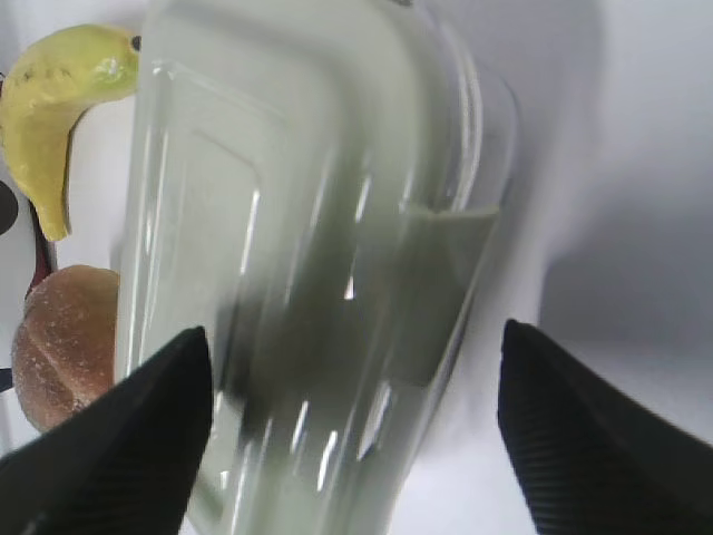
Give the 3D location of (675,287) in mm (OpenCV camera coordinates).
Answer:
(63, 8, 110)

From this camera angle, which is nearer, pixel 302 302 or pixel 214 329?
pixel 302 302

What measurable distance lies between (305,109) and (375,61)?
0.01 metres

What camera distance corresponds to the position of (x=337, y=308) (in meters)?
0.10

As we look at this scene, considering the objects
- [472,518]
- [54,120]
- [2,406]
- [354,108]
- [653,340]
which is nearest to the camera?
[354,108]

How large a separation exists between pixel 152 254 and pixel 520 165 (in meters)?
0.10

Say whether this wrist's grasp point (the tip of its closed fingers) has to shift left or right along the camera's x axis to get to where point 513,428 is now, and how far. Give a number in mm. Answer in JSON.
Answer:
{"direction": "right", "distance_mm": 32}

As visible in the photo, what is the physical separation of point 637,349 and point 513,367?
1.16 inches

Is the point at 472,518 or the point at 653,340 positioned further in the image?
the point at 472,518

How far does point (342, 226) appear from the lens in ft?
0.31

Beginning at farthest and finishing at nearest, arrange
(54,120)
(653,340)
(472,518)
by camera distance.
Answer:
(54,120)
(472,518)
(653,340)

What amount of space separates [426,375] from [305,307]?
0.093 ft

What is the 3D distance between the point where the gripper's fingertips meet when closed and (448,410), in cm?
4.8

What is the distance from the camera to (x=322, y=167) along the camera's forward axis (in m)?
0.09

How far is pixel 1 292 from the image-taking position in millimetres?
374

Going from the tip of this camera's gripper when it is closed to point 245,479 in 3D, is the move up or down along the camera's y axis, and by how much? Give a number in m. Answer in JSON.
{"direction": "down", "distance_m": 0.026}

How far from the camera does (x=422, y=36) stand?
89 mm

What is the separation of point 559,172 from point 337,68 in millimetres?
61

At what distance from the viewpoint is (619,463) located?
0.233 feet

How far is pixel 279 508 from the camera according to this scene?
4.64 inches

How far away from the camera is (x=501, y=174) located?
0.14 metres

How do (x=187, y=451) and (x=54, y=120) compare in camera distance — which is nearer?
(x=187, y=451)

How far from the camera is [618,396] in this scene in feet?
0.29

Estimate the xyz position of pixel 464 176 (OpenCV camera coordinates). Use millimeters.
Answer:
(18, -12, 94)

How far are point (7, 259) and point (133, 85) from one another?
211mm

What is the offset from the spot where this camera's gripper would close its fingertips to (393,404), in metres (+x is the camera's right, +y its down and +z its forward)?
(0.008, 0.005, -0.014)

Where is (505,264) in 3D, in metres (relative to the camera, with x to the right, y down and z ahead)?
(0.037, 0.004, 0.137)
